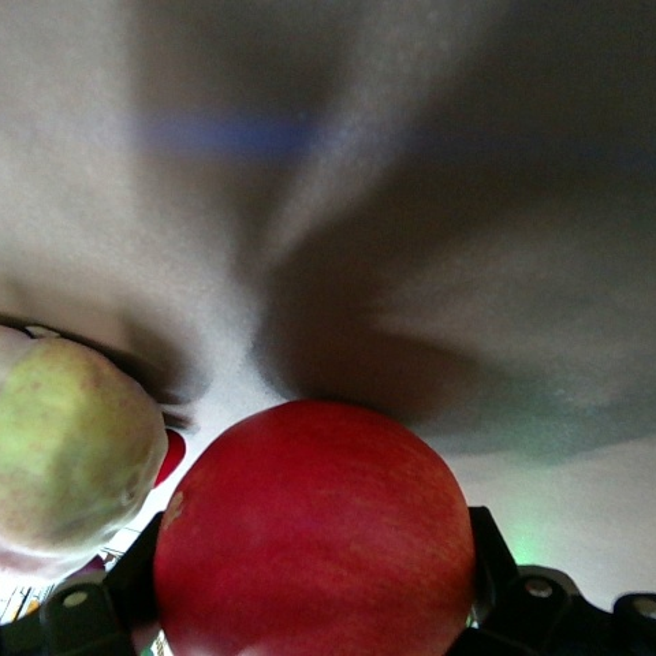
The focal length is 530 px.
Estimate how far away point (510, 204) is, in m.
0.071
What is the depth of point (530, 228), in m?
0.074
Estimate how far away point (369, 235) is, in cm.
8.4
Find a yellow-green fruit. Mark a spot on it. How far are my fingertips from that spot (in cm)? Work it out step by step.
Where the fingertips would meet: pixel (323, 522), depth ≈ 16.4 cm
Yellow-green fruit: pixel (29, 451), depth ≈ 13.3 cm
Ahead = object depth - fingertip depth = 13.3 - 16.4 = -3.1 cm
Right of the fingertips ≈ -7.3 cm
Down from the fingertips ≈ -2.9 cm
Distance = sqrt(ahead^2 + right^2 + down^2) = sqrt((-3.1)^2 + (-7.3)^2 + (-2.9)^2) = 8.4 cm
